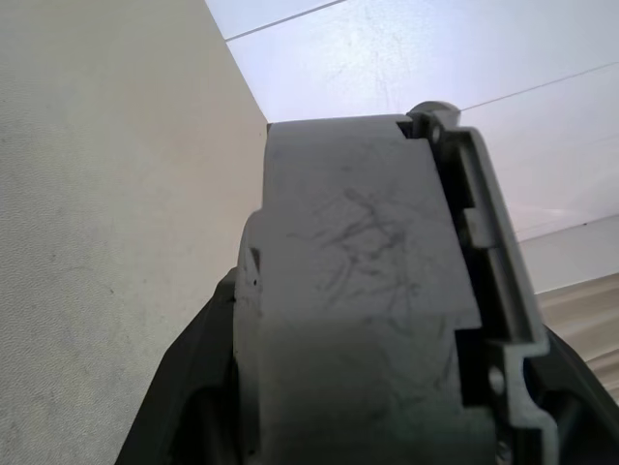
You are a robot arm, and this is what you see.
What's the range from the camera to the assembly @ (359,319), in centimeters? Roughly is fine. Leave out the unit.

6

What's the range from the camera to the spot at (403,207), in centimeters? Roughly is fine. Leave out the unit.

7

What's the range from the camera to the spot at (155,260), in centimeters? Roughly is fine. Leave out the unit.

28

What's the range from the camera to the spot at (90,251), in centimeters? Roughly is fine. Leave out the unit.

22

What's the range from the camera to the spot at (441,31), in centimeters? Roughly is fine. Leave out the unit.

66

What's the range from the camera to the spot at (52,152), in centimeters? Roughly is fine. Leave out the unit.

22

